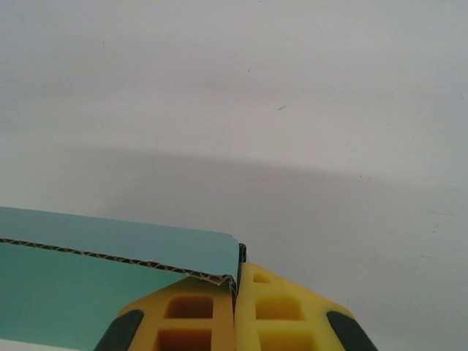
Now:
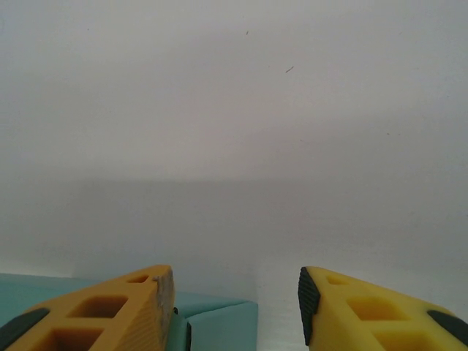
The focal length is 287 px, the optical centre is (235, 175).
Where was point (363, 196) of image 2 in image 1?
[333, 229]
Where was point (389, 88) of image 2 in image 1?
[365, 139]
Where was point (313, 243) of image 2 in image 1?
[283, 266]
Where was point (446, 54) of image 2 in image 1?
[414, 120]
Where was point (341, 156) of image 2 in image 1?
[318, 192]
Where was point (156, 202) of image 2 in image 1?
[140, 210]
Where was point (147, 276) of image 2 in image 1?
on the gripper
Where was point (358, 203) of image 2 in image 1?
[328, 235]
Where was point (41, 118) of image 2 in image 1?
[41, 116]
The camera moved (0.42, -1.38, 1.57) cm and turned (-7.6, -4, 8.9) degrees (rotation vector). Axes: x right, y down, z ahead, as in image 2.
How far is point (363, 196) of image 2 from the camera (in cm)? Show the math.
Match in image 1: (333, 229)
Lens distortion: small
Without the rotation = (333, 229) rotated by (7.6, 4, -8.9) degrees = (359, 174)
Shift in y = 174 - 196 = -22 px
Pixels from centre = 174 - 175 = -1 px
Depth = (focal length * move down - pixels from centre * move ahead) / shift = (287 * (-1.38) - (-1) * 1.57) / (-22) = (-396.06 - (-1.57)) / (-22) = -394.49 / (-22) = 17.9 cm
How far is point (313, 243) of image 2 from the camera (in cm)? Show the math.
Match in image 1: (283, 266)
Lens distortion: small
Without the rotation = (283, 266) rotated by (7.6, 4, -8.9) degrees = (312, 217)
Shift in y = 217 - 243 = -26 px
Pixels from centre = 217 - 175 = 42 px
Depth = (focal length * move down - pixels from centre * move ahead) / shift = (287 * (-1.38) - 42 * 1.57) / (-26) = (-396.06 - 65.94) / (-26) = -462 / (-26) = 17.8 cm
